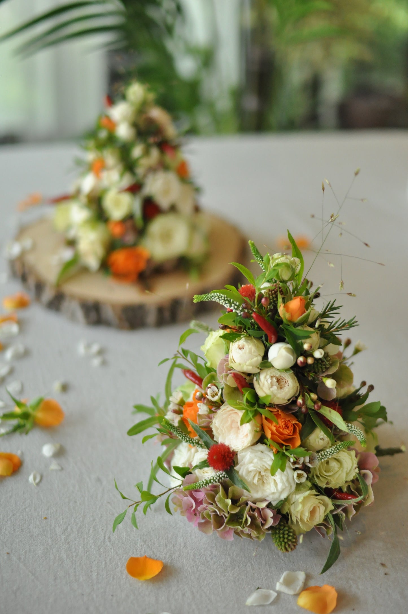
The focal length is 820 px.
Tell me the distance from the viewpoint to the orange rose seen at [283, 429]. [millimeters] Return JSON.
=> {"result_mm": 652}
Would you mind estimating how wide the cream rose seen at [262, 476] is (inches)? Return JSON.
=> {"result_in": 2.0}
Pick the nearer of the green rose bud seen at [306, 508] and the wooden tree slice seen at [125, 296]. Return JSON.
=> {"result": "green rose bud"}
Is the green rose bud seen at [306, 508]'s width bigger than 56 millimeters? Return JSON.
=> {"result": false}
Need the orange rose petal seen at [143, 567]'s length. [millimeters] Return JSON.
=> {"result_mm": 29}
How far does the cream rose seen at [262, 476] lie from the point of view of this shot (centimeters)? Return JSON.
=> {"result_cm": 65.9}
